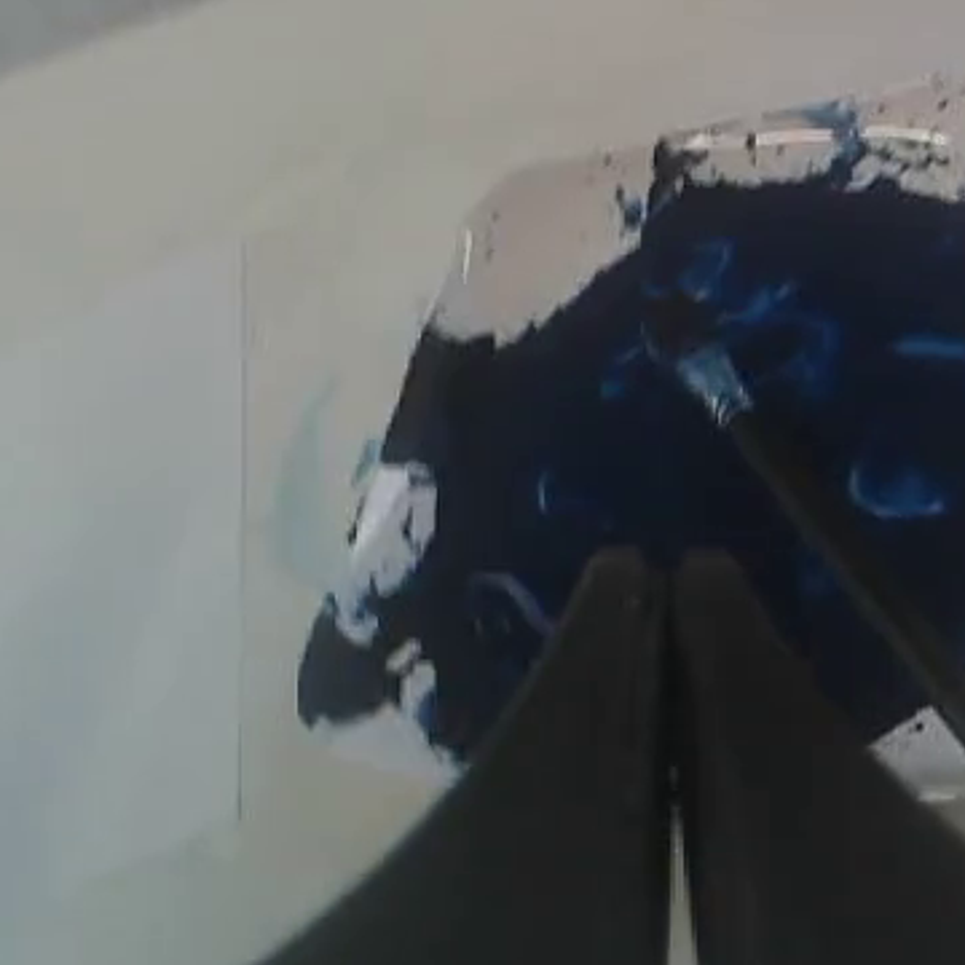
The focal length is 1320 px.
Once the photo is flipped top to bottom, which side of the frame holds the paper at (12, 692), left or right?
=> left
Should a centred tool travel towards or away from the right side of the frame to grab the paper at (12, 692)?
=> away from
